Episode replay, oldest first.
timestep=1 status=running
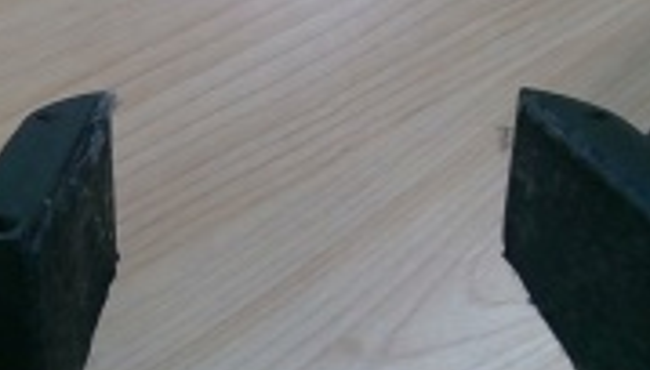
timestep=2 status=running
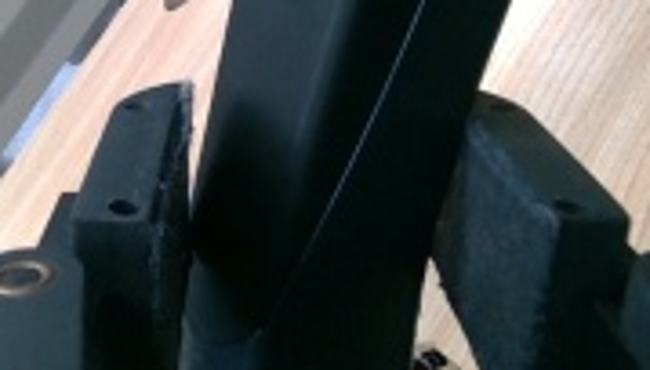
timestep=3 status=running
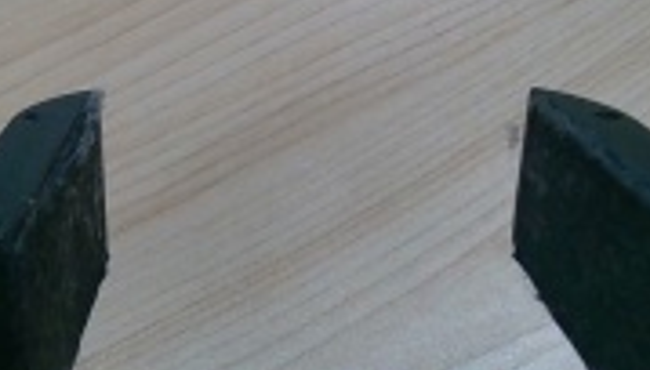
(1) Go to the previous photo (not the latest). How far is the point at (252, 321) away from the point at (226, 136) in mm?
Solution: About 22 millimeters
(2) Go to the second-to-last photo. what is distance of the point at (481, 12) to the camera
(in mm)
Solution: About 82 millimeters
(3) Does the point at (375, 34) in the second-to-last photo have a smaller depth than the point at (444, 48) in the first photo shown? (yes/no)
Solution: Yes
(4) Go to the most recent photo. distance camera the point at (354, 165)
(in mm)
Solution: About 199 millimeters
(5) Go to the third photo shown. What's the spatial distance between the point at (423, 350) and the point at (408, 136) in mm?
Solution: About 55 millimeters
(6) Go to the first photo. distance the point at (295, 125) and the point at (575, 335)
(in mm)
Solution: About 162 millimeters
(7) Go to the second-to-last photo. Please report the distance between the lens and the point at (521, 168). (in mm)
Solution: About 83 millimeters
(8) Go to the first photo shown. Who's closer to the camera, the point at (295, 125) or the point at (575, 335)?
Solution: The point at (575, 335)
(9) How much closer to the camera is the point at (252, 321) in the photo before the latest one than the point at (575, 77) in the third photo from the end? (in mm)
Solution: 171 millimeters
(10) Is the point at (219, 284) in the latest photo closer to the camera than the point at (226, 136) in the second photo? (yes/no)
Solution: No
